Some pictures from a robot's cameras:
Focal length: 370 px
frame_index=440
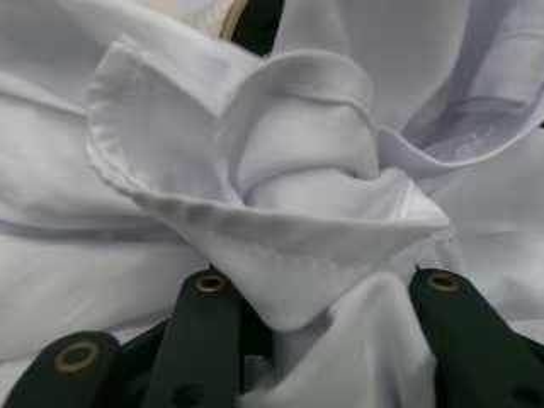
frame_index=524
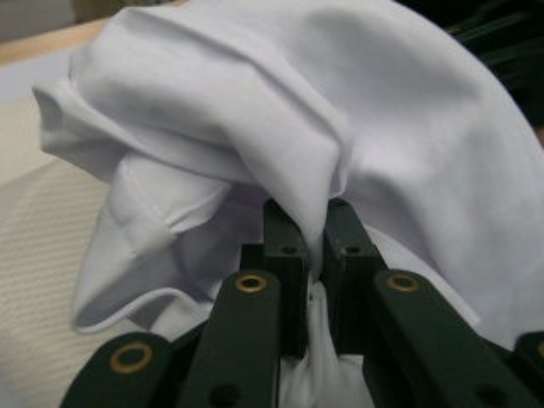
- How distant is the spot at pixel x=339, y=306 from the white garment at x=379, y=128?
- 6.4 cm
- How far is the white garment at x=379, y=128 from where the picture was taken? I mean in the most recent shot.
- 12.0 cm
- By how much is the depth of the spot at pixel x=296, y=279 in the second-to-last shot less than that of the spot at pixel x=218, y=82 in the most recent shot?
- 2.1 cm
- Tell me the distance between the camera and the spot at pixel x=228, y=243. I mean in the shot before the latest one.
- 7.4 cm
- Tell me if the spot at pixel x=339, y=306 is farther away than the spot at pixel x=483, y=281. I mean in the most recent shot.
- nope
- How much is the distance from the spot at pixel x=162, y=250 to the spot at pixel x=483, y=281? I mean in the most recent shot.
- 11.1 cm
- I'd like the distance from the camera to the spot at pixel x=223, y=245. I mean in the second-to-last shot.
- 7.4 cm
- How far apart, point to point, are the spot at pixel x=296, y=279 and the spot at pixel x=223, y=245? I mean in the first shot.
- 1.6 cm
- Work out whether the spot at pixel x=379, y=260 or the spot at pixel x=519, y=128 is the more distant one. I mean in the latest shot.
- the spot at pixel x=519, y=128
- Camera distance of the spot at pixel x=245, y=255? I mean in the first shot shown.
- 7.4 cm
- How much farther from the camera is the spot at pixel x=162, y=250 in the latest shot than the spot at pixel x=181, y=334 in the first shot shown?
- 4.1 cm
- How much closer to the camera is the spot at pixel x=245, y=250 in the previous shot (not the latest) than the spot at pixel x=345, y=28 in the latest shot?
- 2.8 cm
